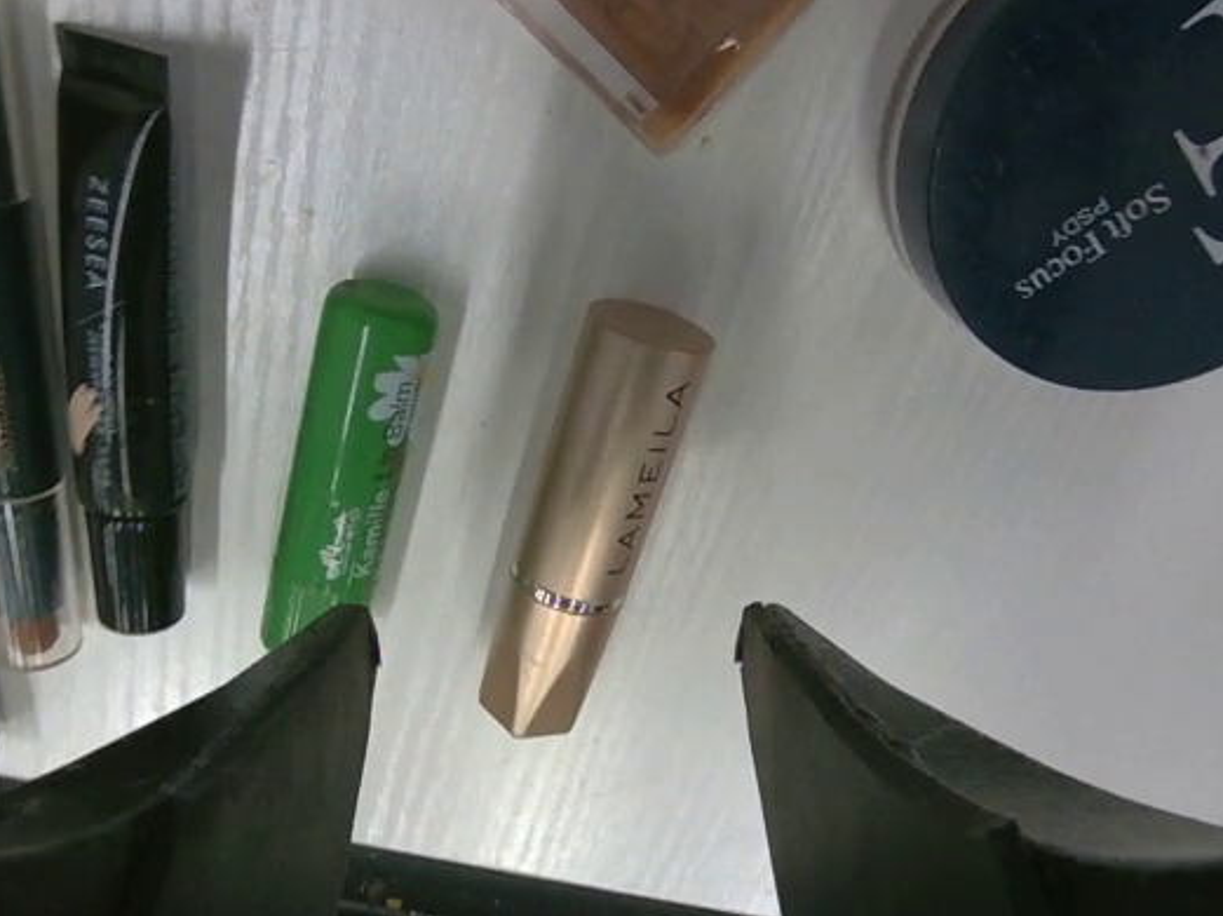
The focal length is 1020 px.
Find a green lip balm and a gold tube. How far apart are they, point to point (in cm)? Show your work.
Green lip balm: at (381, 322), depth ≈ 15.3 cm
Gold tube: at (642, 351), depth ≈ 15.3 cm
Difference in the image plane ≈ 4.0 cm
Depth difference = 15.3 - 15.3 = 0.0 cm
Straight-line distance = √(difference in the image plane² + depth difference²) = √(4.0² + 0.0²) = 4.0 cm
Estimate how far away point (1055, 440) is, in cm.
17.8
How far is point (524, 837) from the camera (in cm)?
22.5
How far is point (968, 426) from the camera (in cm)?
17.8
